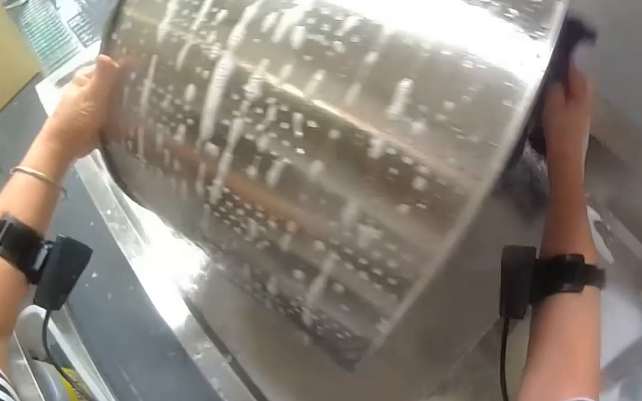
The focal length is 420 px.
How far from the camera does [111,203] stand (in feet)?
2.19

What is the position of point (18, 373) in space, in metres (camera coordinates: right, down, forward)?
(-0.626, 0.414, 0.697)

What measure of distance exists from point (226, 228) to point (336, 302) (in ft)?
0.32

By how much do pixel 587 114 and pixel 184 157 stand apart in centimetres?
42.3

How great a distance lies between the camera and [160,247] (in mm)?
647

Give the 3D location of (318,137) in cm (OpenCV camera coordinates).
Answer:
(-0.1, -3.5, 23.7)

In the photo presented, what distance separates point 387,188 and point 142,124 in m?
0.21

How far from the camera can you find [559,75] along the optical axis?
0.41 meters

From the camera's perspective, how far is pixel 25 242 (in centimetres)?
29.4

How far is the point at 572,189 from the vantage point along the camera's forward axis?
0.37 meters

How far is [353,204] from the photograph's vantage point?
23.5 cm

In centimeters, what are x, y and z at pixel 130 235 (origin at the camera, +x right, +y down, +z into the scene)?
(-31.0, 6.3, 64.6)

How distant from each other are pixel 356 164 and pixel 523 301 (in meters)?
0.26

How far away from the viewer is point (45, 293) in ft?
0.98

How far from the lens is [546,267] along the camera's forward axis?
0.36m

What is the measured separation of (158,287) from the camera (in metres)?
0.61
